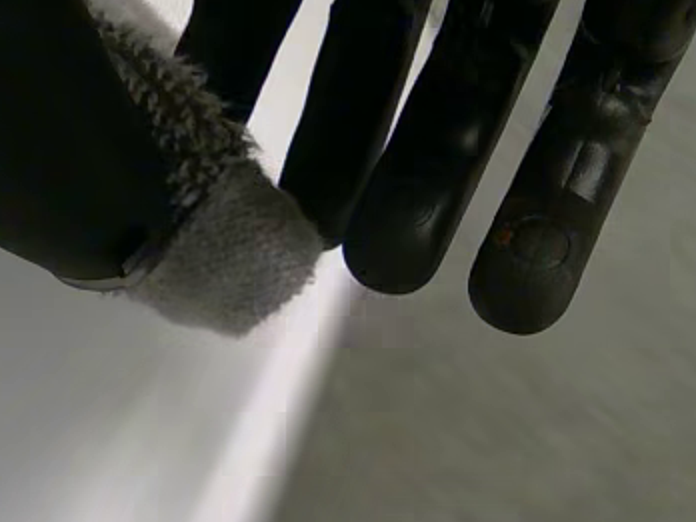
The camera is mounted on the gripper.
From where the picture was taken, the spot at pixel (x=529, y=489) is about 88.1 cm away.
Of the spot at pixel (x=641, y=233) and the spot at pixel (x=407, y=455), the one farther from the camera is the spot at pixel (x=407, y=455).
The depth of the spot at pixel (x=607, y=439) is 82.3 cm.
